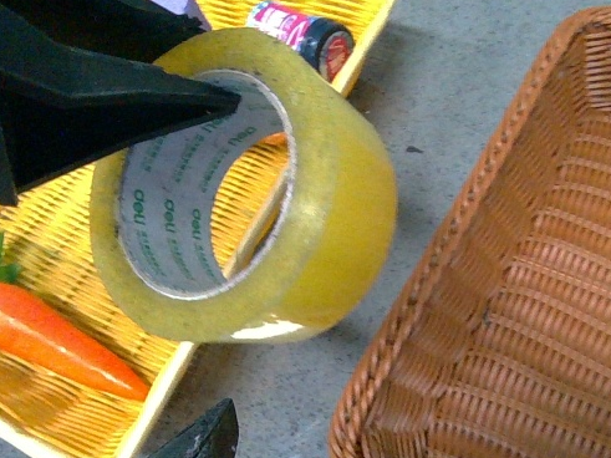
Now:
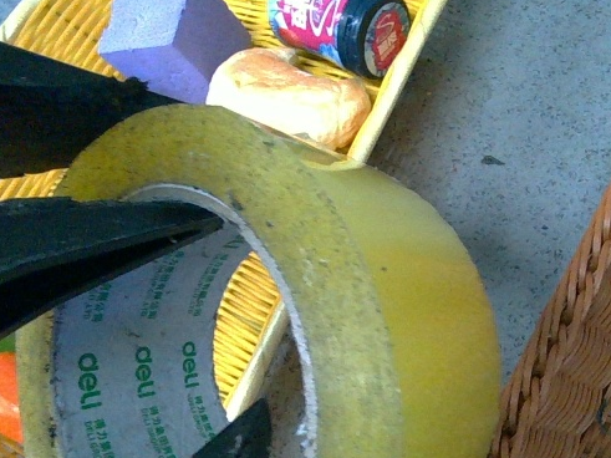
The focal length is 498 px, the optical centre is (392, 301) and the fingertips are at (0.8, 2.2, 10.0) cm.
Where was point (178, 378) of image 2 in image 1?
[189, 230]
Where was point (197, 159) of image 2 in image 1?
[234, 54]
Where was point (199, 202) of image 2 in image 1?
[232, 80]
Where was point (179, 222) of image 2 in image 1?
[216, 95]
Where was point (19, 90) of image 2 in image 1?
[140, 12]
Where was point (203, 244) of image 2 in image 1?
[216, 135]
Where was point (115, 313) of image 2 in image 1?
[157, 169]
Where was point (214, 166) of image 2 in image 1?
[245, 56]
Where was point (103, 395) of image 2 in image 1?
[146, 219]
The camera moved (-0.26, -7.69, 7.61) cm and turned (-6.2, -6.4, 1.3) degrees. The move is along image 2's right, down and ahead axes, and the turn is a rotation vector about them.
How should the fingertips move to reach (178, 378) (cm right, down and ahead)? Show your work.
In image 1: (189, 230)
Lens distortion: small
Without the rotation = (189, 230) rotated by (6.2, 6.4, -1.3) degrees = (246, 182)
Shift in y = 182 - 378 = -196 px
Pixels from centre = 182 - 301 = -119 px
Depth = (focal length * move down - pixels from centre * move ahead) / shift = (498 * (-7.69) - (-119) * 7.61) / (-196) = (-3829.62 - (-905.59)) / (-196) = -2924.03 / (-196) = 14.9 cm
Right of the camera = (x - centre x) * depth / focal length = (178 - 392) * 14.9 / 498 = -6.4 cm
Down from the camera = (y - centre y) * depth / focal length = (378 - 301) * 14.9 / 498 = 2.3 cm
From the fingertips = (right, down, depth) - fingertips = (-6.4, 2.3, 14.9) - (0.8, 2.2, 10.0) = (-7.2, 0.1, 4.9) cm
Would closing now pinch that exact spot? no
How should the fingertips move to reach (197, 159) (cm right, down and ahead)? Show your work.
In image 1: (234, 54)
Lens distortion: small
Without the rotation = (234, 54) rotated by (6.2, 6.4, -1.3) degrees = (279, -5)
Shift in y = -5 - 159 = -164 px
Pixels from centre = -5 - 301 = -306 px
Depth = (focal length * move down - pixels from centre * move ahead) / shift = (498 * (-7.69) - (-306) * 7.61) / (-164) = (-3829.62 - (-2328.66)) / (-164) = -1500.96 / (-164) = 9.2 cm
Right of the camera = (x - centre x) * depth / focal length = (197 - 392) * 9.2 / 498 = -3.6 cm
Down from the camera = (y - centre y) * depth / focal length = (159 - 301) * 9.2 / 498 = -2.6 cm
From the fingertips = (right, down, depth) - fingertips = (-3.6, -2.6, 9.2) - (0.8, 2.2, 10.0) = (-4.4, -4.8, -0.8) cm
Would closing now pinch that exact spot? no
